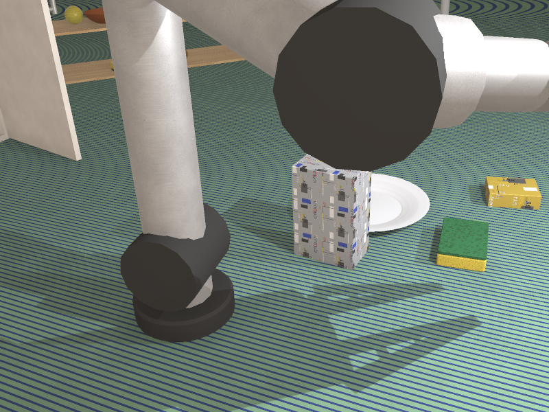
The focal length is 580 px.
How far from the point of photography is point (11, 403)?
2.278 ft

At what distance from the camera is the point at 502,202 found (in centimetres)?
105.9

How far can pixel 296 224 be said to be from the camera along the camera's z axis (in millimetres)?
926

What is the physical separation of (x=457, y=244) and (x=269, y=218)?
1.111 feet

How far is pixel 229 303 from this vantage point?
2.629 feet

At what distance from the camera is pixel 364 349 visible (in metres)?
0.751

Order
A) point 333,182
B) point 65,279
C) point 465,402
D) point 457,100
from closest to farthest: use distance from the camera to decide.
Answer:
1. point 457,100
2. point 465,402
3. point 333,182
4. point 65,279

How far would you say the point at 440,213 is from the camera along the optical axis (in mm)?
1055

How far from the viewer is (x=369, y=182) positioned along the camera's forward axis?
0.892m

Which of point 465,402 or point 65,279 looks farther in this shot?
point 65,279

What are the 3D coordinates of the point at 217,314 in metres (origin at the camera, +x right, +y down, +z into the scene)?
(-0.077, 0.147, 0.780)

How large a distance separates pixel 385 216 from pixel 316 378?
41.5cm

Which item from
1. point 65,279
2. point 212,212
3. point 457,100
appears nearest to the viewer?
point 457,100

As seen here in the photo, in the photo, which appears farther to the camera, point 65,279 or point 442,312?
point 65,279

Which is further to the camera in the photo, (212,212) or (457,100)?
(212,212)

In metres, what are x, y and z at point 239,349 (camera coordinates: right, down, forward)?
(-0.046, 0.189, 0.759)

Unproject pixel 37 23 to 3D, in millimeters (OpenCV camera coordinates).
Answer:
(-497, -382, 1211)

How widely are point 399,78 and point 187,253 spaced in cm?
43.5

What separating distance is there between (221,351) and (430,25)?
20.36 inches

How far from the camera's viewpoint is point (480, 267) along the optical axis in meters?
0.885

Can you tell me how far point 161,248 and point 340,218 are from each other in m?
0.290

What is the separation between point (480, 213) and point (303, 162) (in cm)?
37.4

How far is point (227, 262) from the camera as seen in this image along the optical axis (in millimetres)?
942
